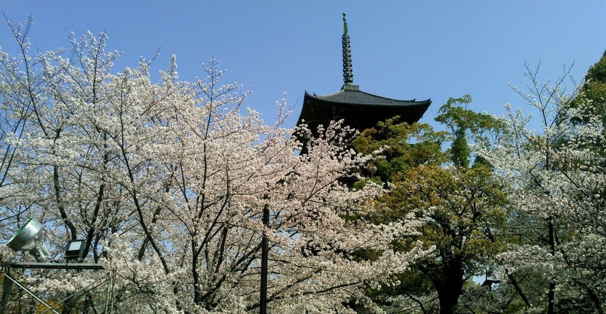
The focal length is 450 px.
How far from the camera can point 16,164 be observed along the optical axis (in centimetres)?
894

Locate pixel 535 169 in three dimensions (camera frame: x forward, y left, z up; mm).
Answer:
(10172, -5310, -294)

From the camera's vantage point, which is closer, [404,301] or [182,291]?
[182,291]

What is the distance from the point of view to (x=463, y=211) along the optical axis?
11328 mm

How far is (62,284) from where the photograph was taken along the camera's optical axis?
6594mm

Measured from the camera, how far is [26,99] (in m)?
8.75

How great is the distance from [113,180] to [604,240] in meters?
8.40

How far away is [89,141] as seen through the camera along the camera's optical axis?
775 centimetres

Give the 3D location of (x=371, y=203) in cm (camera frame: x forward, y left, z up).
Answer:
(1100, -170, -115)

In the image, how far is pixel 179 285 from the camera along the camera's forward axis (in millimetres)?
7633

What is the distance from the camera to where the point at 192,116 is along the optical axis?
7.96 metres

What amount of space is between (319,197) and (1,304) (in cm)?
531

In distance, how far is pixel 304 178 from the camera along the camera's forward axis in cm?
861

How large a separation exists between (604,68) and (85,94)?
18.4 meters

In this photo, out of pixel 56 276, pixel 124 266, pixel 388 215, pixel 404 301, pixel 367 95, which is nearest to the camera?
pixel 124 266

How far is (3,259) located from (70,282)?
214cm

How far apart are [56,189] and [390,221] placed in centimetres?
749

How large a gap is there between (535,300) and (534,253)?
3.63 m

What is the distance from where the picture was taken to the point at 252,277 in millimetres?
8844

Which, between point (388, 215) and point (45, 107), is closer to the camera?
point (45, 107)

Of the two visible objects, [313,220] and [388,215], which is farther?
[388,215]

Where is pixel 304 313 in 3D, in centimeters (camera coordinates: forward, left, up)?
(873, -3, -306)

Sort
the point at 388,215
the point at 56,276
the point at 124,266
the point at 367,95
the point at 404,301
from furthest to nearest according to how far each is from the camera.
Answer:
the point at 367,95, the point at 404,301, the point at 388,215, the point at 56,276, the point at 124,266
